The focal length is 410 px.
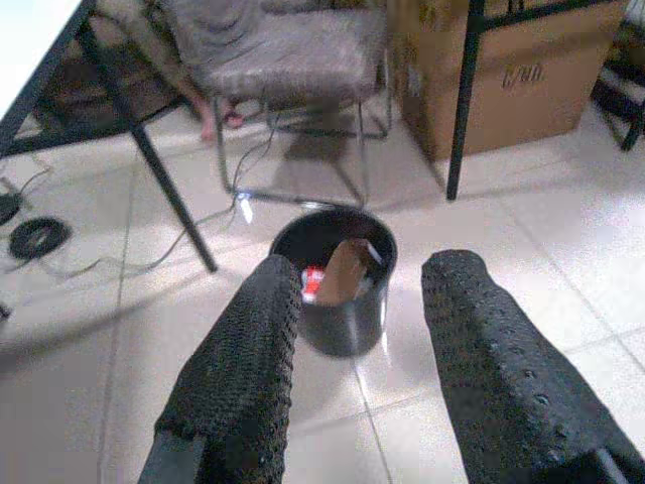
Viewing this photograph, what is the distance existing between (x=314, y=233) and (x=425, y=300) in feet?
2.65

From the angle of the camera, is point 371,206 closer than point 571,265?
No

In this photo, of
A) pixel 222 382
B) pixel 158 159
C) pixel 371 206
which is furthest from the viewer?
pixel 371 206

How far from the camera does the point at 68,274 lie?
1.18 metres

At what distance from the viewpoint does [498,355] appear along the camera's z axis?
0.06 meters

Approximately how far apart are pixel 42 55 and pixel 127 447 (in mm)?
757

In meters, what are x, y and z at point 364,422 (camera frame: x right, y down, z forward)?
(0.081, 0.363, 0.831)

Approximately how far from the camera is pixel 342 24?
3.501 ft

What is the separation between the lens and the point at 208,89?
40.32 inches

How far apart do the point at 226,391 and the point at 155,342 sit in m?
1.04

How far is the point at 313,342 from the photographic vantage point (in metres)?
0.89

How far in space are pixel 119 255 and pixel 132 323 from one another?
25.3 cm

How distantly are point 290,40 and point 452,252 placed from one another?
1.09m

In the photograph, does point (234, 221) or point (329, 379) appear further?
point (234, 221)

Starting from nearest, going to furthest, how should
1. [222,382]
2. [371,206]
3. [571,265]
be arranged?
1. [222,382]
2. [571,265]
3. [371,206]

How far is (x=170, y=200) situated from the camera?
35.73 inches

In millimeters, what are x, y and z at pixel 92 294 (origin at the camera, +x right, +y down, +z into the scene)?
(-629, 140, 1114)

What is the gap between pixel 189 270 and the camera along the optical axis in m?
1.13

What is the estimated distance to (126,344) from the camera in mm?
1003

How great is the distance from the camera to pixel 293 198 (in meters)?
1.26

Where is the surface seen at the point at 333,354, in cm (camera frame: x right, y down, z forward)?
(1.9, 24.4, 90.7)

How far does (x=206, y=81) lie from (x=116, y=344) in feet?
2.24

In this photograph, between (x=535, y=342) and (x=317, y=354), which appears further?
(x=317, y=354)
